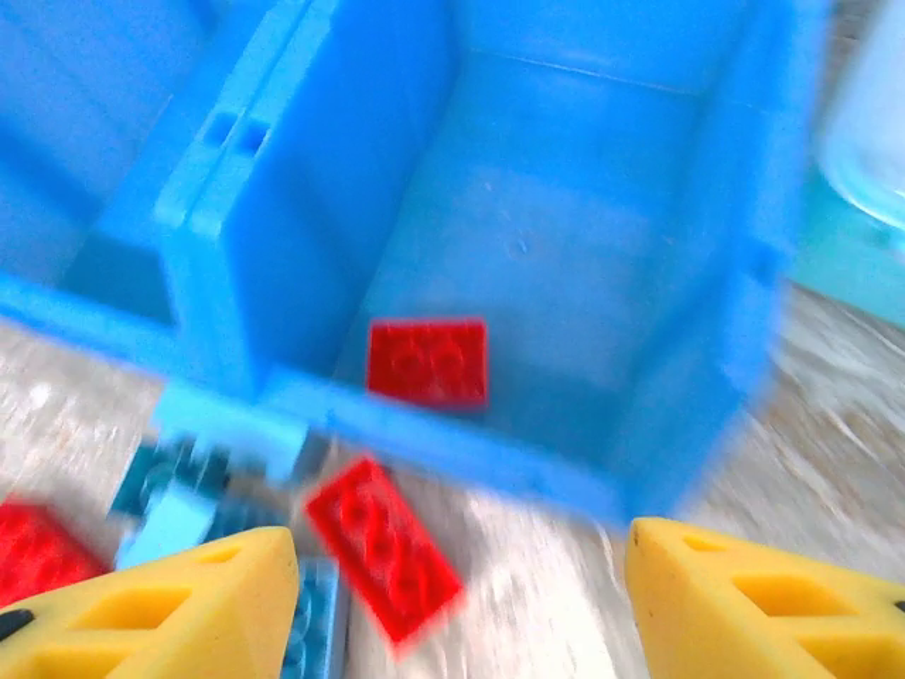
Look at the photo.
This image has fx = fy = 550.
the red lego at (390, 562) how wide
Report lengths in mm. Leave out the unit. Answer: 32
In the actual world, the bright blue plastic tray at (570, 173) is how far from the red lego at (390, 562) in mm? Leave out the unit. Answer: 195
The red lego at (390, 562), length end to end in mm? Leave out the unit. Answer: 61
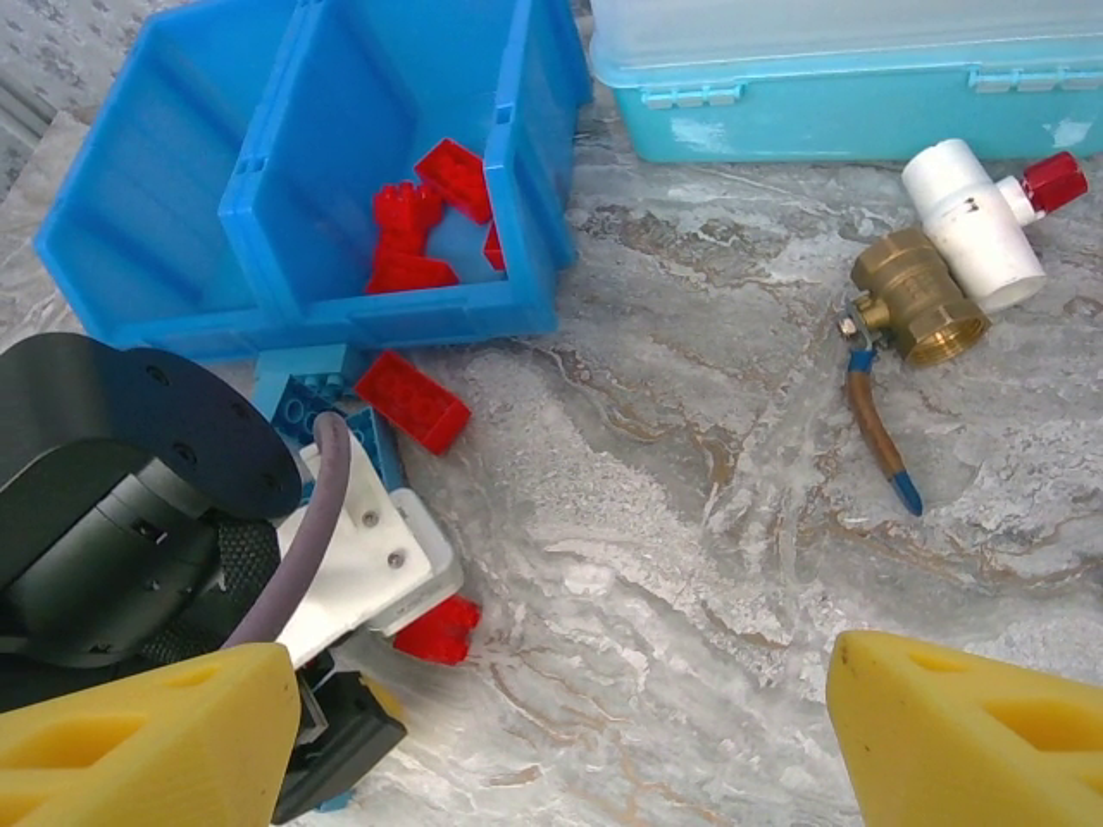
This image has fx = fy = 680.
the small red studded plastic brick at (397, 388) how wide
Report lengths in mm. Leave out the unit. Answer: 32
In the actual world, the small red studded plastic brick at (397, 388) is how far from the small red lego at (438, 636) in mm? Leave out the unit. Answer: 141
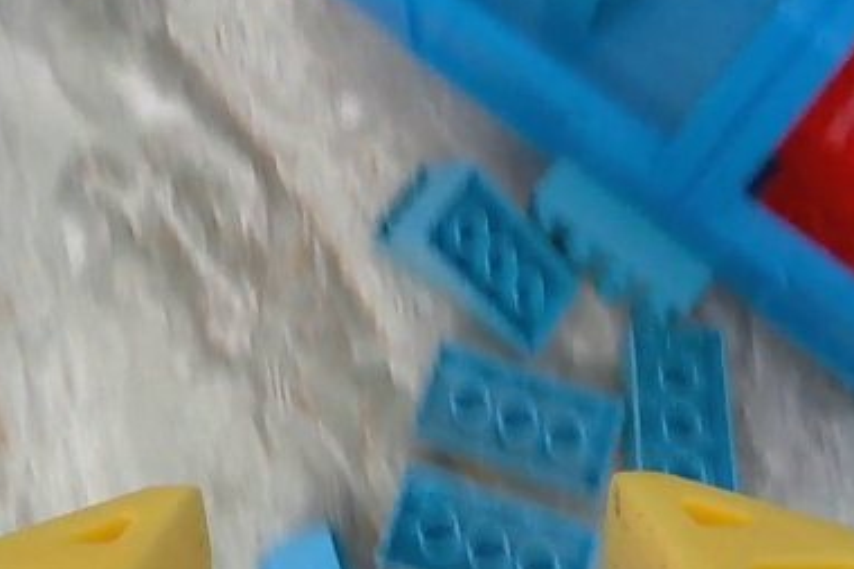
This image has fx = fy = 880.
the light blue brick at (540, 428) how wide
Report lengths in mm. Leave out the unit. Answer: 32
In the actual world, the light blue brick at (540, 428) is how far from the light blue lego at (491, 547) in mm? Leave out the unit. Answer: 40
